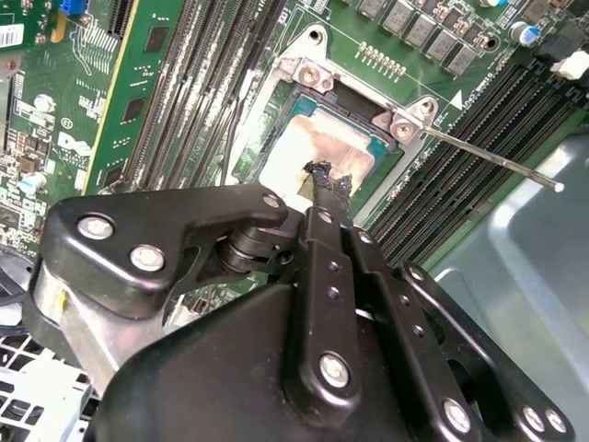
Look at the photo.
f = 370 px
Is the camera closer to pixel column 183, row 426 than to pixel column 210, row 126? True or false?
True.

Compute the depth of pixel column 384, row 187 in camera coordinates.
About 7.0 inches.

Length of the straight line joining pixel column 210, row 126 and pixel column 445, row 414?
Estimated: 5.5 inches.

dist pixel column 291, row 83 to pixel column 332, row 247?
The distance is about 3.2 inches.

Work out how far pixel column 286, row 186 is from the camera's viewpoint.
Around 6.8 inches.

